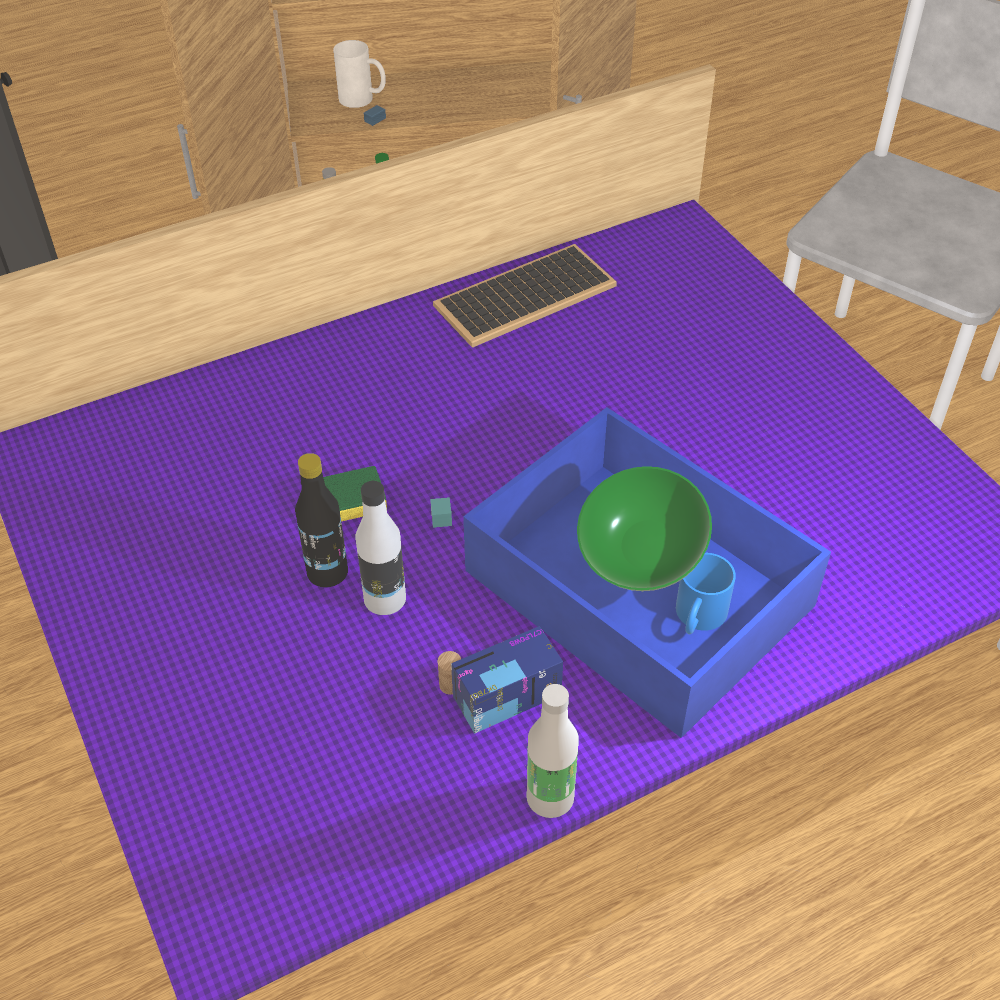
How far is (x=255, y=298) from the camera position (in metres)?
2.13

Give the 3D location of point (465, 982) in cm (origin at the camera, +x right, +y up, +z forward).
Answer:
(-5.6, -78.1, 209.1)

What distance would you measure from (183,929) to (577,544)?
758 millimetres

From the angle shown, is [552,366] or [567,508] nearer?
[567,508]

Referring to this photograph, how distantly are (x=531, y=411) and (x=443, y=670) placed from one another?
21.84 inches

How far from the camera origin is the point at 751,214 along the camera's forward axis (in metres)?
3.46

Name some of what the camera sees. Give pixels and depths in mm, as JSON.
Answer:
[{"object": "keyboard", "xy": [523, 295], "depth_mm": 2256}, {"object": "block", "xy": [441, 512], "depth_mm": 1908}]

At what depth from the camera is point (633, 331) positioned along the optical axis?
221.8 centimetres

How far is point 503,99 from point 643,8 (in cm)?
168.9

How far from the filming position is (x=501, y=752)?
5.484 ft

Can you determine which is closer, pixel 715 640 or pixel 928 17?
pixel 715 640

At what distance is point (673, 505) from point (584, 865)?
0.76m

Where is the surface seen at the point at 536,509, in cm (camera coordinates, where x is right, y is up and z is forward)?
(5.4, -1.4, 191.4)

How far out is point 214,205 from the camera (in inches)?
94.84

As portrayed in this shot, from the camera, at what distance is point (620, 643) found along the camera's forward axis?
1.66 meters

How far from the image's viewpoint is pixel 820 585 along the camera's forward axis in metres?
1.79

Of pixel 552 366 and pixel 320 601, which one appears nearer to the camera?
pixel 320 601

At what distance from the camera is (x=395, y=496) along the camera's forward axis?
1968 mm
